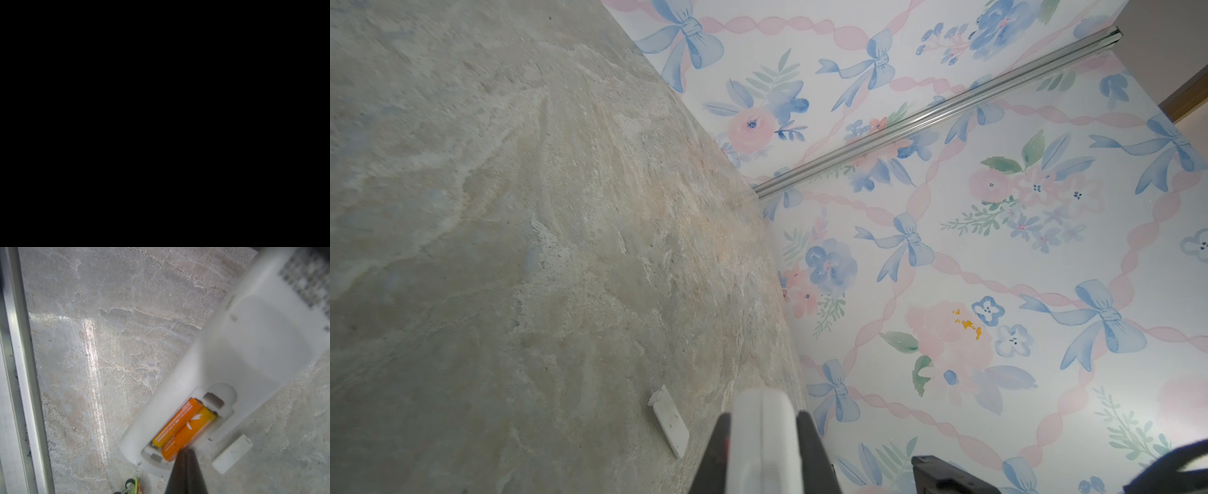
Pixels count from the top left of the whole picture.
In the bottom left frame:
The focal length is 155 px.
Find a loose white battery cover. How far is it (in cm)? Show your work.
Position in the image: (233, 453)
Opposite edges: (215, 469), (249, 438)
Span in the image = √((249 − 215)² + (469 − 438)²) = 46 px
Actual span ≈ 6.2 cm
Distance = focal length × actual span ÷ span in the image = 155 × 6.2 ÷ 46 = 20.9 cm
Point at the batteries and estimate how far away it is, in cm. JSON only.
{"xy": [185, 423], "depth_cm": 8.5}
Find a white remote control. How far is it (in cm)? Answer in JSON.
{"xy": [252, 346], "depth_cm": 6.6}
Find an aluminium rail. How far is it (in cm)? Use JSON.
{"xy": [24, 375], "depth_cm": 17.0}
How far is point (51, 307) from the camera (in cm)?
16.9
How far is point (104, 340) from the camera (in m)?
0.18
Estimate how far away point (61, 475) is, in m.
0.18
